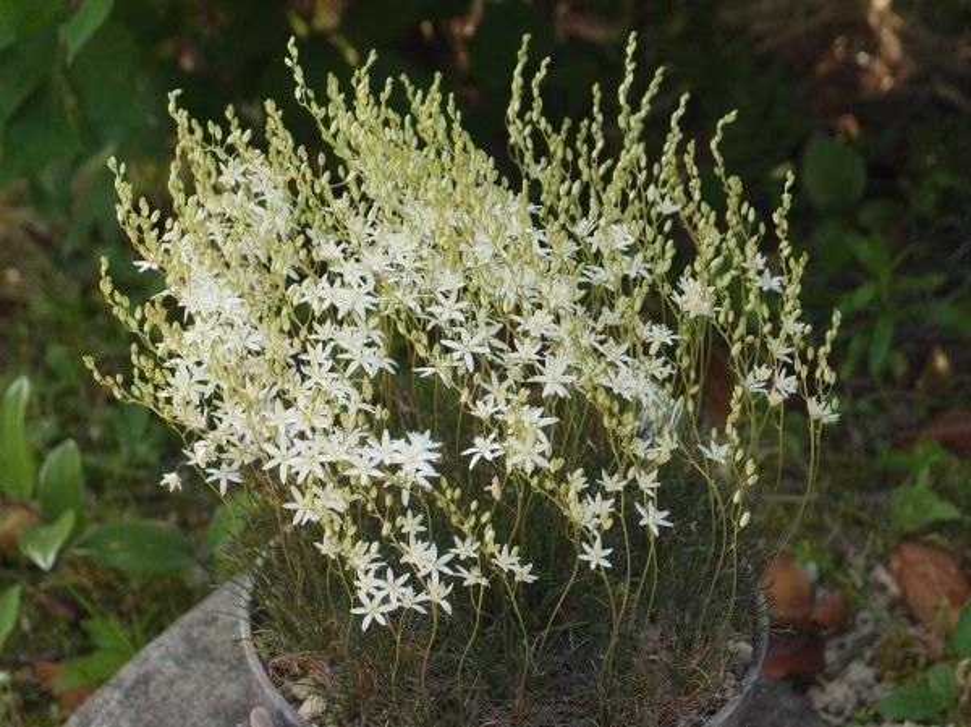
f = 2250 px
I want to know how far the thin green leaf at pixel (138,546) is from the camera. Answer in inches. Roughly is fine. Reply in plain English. 37 inches from the camera.
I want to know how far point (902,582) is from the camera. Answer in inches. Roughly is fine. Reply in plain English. 39 inches from the camera.
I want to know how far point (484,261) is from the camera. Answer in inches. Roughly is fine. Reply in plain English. 28 inches from the camera.
